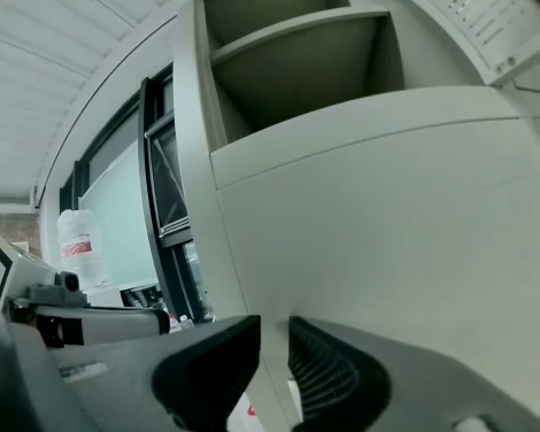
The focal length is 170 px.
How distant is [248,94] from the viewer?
0.296 metres

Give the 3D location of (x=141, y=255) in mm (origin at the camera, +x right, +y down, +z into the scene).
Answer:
(-1053, 309, 1215)

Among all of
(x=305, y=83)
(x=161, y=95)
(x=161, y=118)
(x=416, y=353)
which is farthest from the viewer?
(x=161, y=95)

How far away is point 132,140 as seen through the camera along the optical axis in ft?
4.339

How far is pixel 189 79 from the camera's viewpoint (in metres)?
0.134

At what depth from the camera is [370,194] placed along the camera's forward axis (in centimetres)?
9.0

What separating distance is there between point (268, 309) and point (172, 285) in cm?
122.1

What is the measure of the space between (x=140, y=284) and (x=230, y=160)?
1.676 meters

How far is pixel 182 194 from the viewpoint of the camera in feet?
4.230

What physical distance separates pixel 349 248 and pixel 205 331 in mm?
89

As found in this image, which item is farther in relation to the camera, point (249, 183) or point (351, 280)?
point (249, 183)

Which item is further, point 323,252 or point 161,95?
point 161,95

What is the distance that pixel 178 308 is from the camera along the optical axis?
3.338 ft

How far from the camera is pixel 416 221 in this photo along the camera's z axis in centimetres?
8.1

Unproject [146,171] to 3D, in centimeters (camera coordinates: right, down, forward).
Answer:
(-88.5, -32.9, 108.8)

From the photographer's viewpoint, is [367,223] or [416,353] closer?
[416,353]

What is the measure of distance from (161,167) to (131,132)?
0.684m

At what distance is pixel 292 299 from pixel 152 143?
1.519 metres

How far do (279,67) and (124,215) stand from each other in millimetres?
1699

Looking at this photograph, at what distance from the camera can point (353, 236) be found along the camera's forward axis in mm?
92

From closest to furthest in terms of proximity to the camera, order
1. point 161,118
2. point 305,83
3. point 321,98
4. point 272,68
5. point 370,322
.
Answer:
1. point 370,322
2. point 272,68
3. point 305,83
4. point 321,98
5. point 161,118

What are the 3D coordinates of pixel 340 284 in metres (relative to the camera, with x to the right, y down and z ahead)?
(0.042, 0.040, 0.093)

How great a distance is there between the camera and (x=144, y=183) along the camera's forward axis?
107.1 cm
